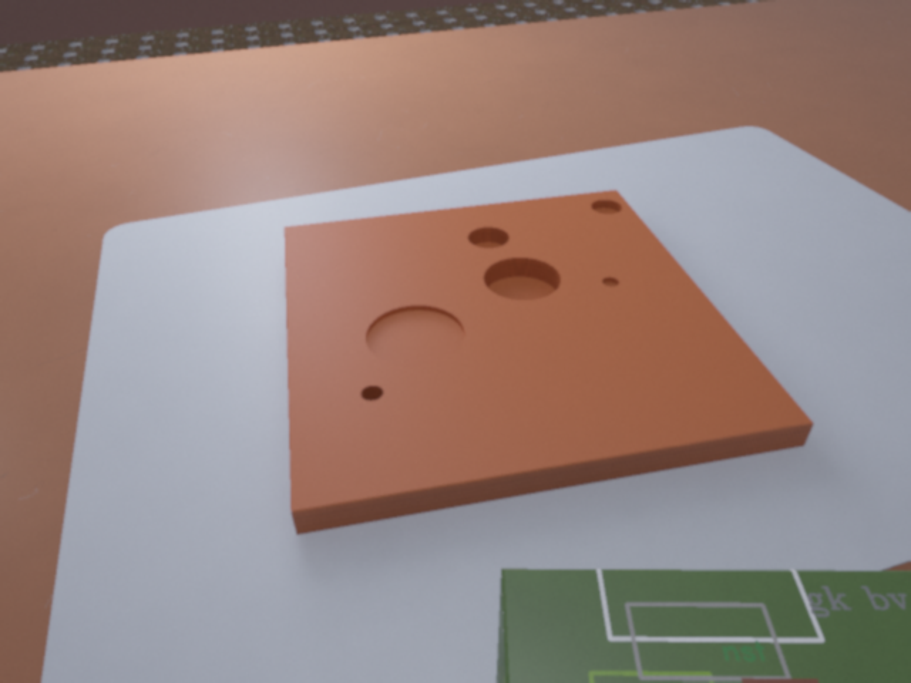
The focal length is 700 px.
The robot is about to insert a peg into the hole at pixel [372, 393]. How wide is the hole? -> 1.0cm.
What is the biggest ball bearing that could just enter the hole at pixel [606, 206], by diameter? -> 1.8cm.
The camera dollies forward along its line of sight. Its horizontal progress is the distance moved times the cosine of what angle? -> 39 degrees.
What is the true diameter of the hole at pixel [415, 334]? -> 4.5cm.
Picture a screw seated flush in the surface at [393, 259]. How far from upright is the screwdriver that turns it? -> 0 degrees.
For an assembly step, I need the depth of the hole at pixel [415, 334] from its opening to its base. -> 0.3cm.
